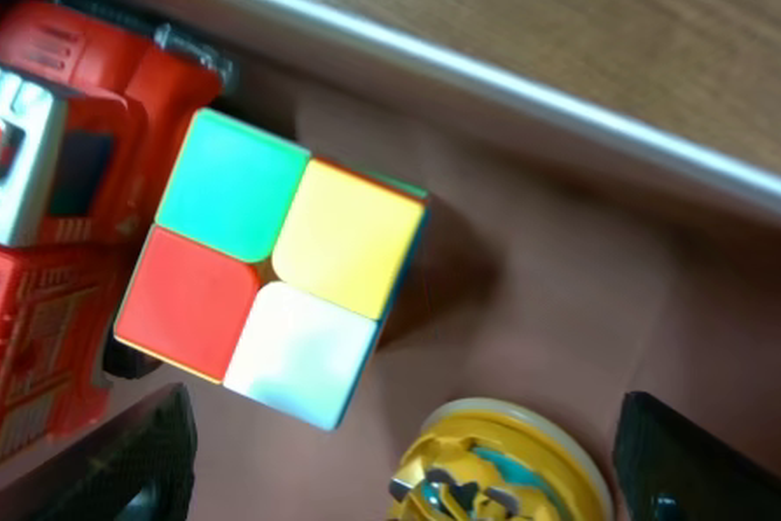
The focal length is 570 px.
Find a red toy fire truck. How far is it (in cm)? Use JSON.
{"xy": [23, 128], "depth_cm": 9.7}
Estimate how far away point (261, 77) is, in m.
0.16
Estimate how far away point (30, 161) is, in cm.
9.7
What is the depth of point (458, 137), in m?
0.16
